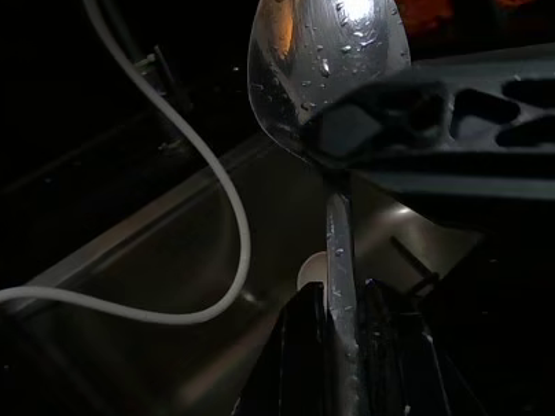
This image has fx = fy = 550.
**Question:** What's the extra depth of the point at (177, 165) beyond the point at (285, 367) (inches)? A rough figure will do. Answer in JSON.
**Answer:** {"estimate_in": 22}

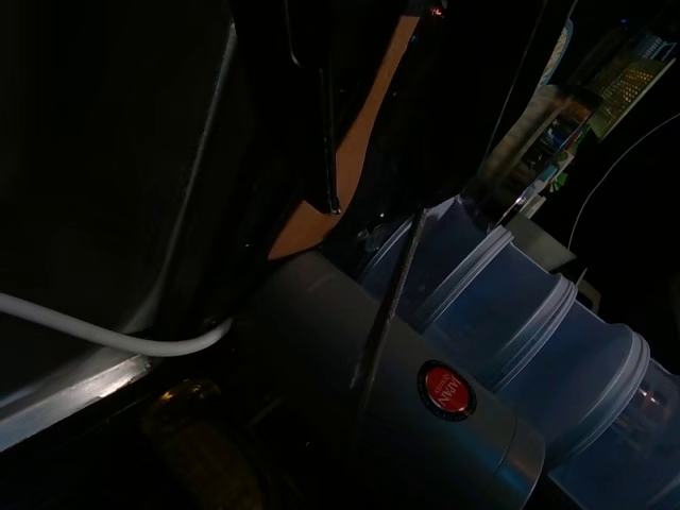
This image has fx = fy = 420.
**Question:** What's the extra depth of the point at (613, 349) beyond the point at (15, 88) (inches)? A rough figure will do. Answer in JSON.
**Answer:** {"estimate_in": 7}

